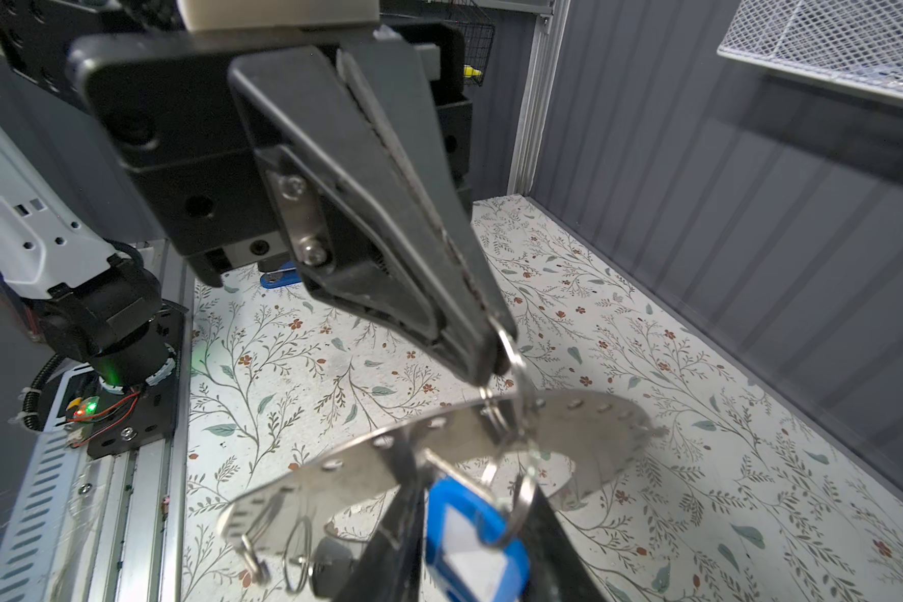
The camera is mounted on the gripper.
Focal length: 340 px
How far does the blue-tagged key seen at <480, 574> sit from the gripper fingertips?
1.2in

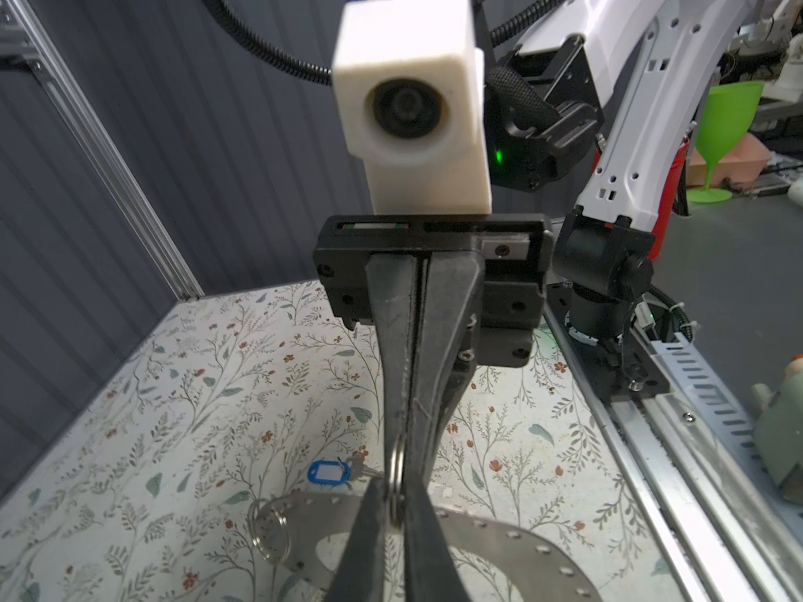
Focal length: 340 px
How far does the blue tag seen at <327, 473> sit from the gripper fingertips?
11.8in

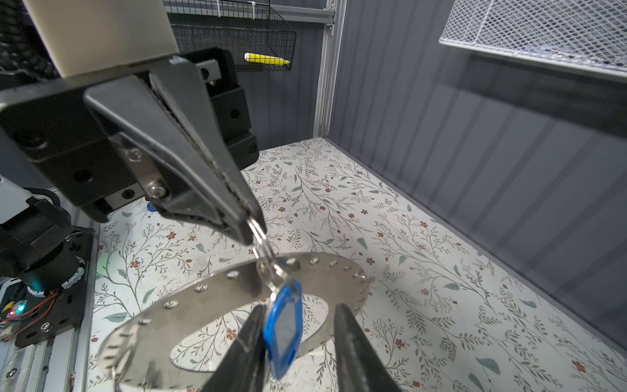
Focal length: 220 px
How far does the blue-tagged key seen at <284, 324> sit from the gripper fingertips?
0.7in

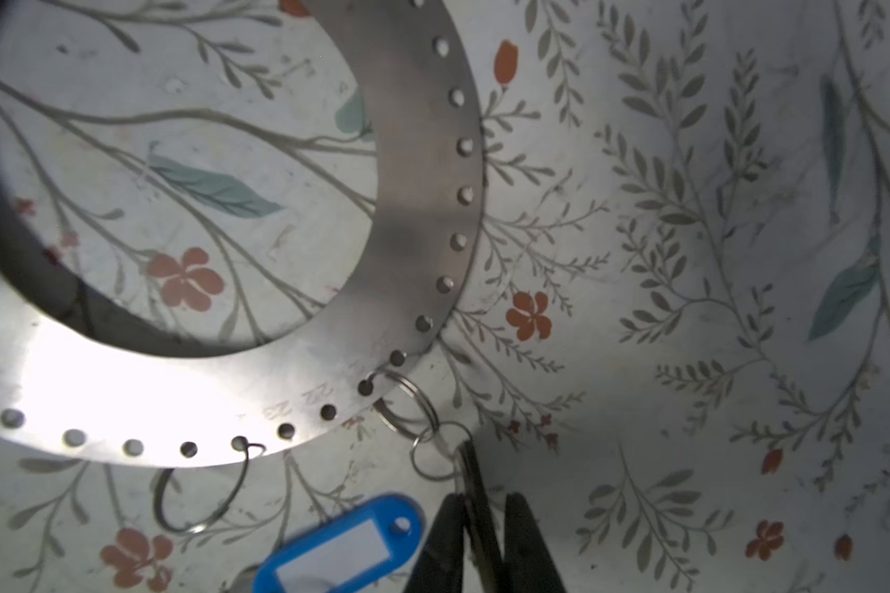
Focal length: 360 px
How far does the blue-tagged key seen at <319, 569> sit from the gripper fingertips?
2.1in

